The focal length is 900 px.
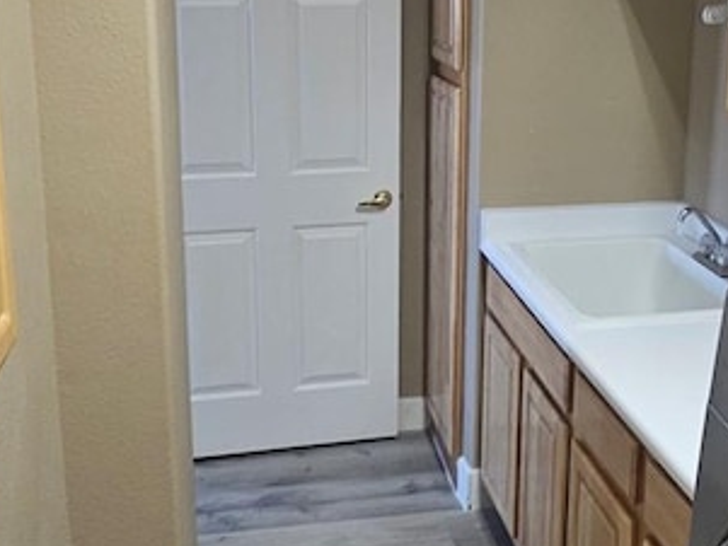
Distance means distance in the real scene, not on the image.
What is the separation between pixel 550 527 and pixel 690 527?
2.87ft

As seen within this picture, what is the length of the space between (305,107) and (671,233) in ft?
4.13

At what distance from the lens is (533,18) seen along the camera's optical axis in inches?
95.6

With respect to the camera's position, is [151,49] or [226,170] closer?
[151,49]

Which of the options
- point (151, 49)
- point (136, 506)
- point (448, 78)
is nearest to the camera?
point (151, 49)

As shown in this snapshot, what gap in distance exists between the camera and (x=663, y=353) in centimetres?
185

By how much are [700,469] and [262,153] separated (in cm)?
209

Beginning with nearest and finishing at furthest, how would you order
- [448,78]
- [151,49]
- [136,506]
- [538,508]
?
1. [151,49]
2. [136,506]
3. [538,508]
4. [448,78]

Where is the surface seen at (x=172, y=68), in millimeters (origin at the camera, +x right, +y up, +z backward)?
(-399, 432, -1883)

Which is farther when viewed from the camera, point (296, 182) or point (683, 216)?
point (296, 182)

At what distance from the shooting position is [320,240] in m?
3.17

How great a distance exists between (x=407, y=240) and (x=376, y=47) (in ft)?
2.39

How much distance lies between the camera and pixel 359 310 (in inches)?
129

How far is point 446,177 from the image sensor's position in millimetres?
2919

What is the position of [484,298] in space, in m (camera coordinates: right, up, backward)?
(0.36, -0.07, -2.68)

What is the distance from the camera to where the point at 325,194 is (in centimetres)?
312

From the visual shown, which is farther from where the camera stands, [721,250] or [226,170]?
[226,170]

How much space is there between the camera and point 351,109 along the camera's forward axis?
10.0 feet

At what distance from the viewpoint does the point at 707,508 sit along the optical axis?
3.98ft

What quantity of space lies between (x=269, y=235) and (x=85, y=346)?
1.57 metres

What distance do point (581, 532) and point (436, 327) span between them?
4.29 feet

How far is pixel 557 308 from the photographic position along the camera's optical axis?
81.8 inches

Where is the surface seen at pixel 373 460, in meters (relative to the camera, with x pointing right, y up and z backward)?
(0.04, -0.65, -3.33)
